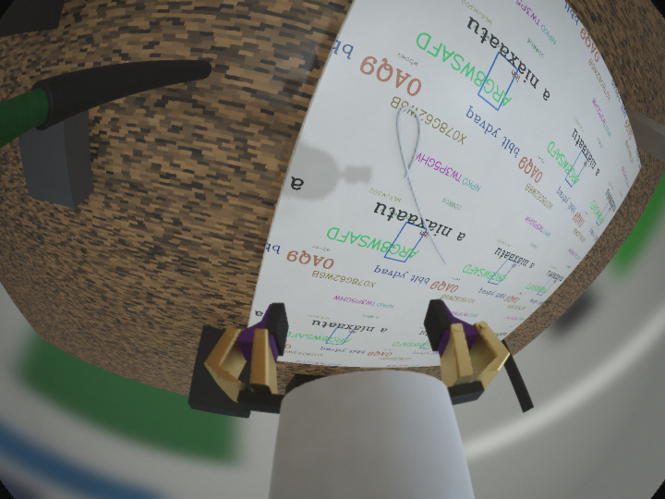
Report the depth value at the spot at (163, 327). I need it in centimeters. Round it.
Roughly 192 centimetres from the viewpoint.
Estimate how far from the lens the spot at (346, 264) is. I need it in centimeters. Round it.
Its depth is about 45 centimetres.
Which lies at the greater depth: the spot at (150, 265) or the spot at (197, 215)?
The spot at (150, 265) is further.
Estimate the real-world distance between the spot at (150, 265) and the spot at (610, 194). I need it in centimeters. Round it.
roughly 234 centimetres
